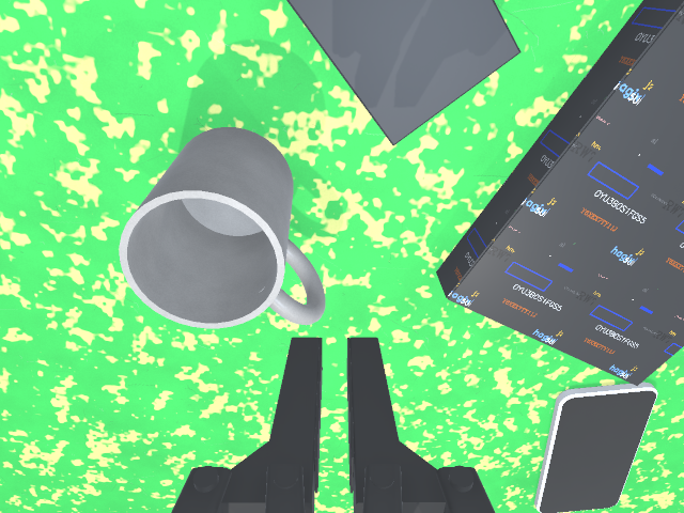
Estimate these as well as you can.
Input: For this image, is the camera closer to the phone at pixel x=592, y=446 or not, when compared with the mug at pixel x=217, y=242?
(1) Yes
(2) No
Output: 2
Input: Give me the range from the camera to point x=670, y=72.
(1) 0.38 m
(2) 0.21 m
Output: 2
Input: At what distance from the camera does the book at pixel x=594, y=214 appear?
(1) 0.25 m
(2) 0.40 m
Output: 1
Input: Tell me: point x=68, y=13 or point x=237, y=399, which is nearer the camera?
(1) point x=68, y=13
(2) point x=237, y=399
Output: 1
